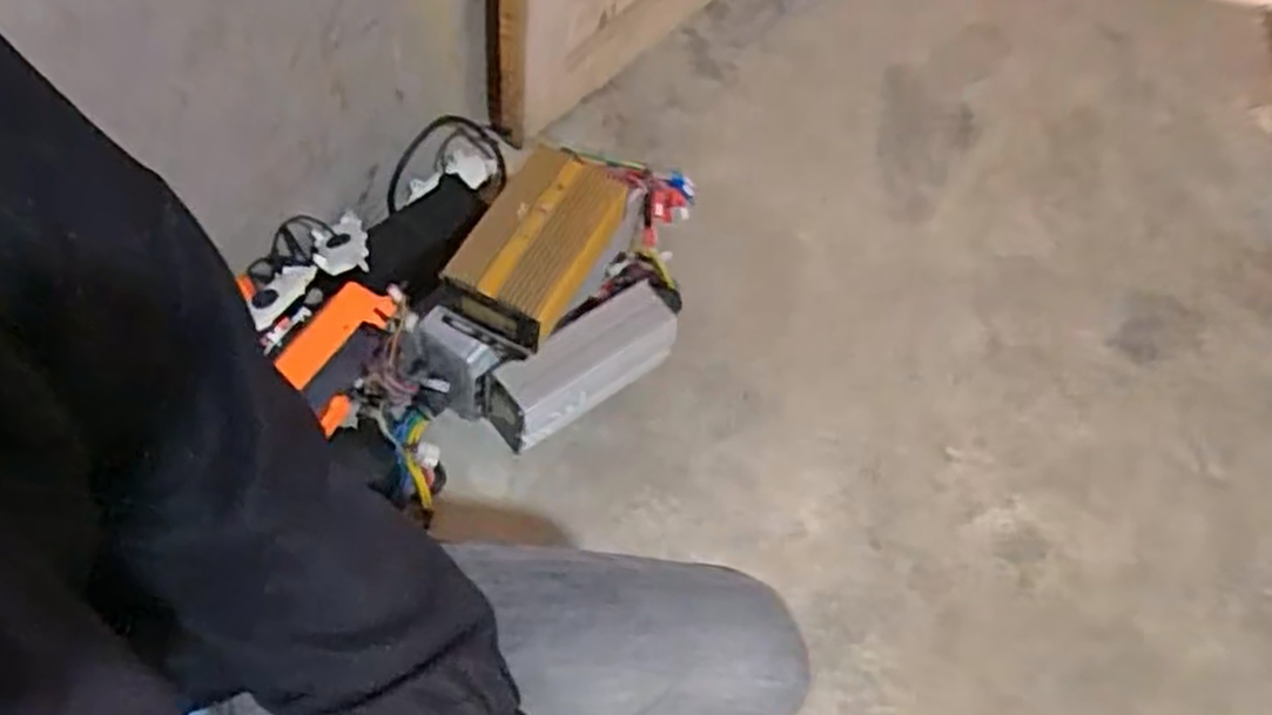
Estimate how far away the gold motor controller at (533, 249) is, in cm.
100.9
